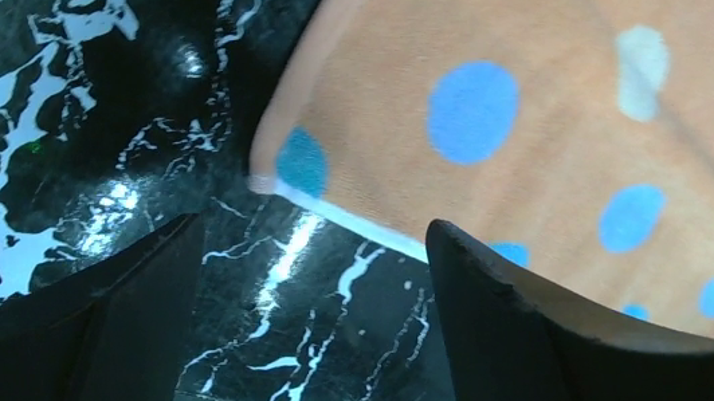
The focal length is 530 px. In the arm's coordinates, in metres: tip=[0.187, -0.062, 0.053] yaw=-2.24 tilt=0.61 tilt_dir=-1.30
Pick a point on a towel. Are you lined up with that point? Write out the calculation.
Towel: pixel (517, 69)
Going straight down, the gripper lands at: (268, 174)
Gap right in the image ~ 0.106 m
Gap up in the image ~ 0.032 m
Image right, in the arm's axes = (cos(yaw), sin(yaw)) = (cos(-2.24), sin(-2.24)) = (-0.620, -0.784)
Image up, in the arm's axes = (-sin(yaw), cos(yaw)) = (0.784, -0.620)
Move = gap right * image right + gap up * image up = 0.106 * (-0.620, -0.784) + 0.032 * (0.784, -0.620) = (-0.041, -0.103) m
New position = tip + move = (0.187, -0.062) + (-0.041, -0.103) = (0.146, -0.165) m
Distance to move = sqrt((-0.041)**2 + (-0.103)**2) = 0.111 m
Lined up (within 0.02 m)? 0.111 >= 0.02, so no
